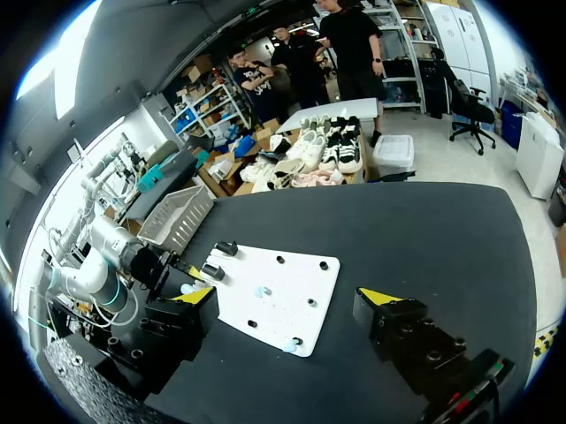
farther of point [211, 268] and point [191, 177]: point [191, 177]
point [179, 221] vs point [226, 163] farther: point [226, 163]
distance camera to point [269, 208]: 45.6 cm
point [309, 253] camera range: 32.0 cm
